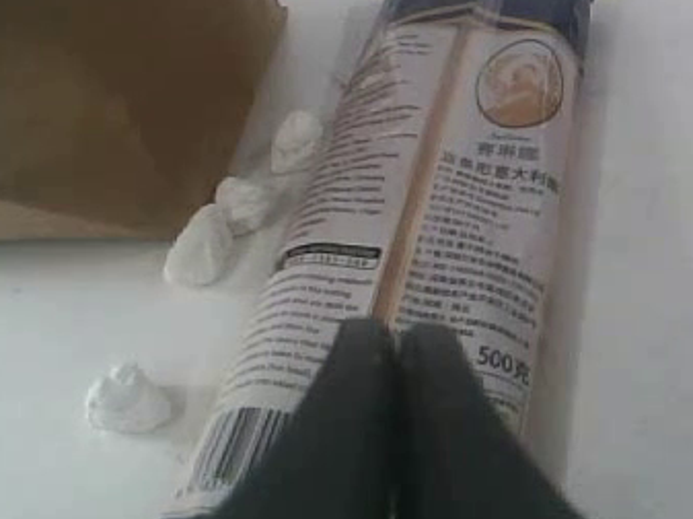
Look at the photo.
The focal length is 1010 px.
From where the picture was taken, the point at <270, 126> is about 396 millimeters away.
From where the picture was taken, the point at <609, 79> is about 382 millimeters away.
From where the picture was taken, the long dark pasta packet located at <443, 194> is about 318 millimeters away.
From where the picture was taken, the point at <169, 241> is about 368 millimeters away.
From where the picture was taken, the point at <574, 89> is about 351 millimeters away.
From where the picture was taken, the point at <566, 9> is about 369 millimeters away.
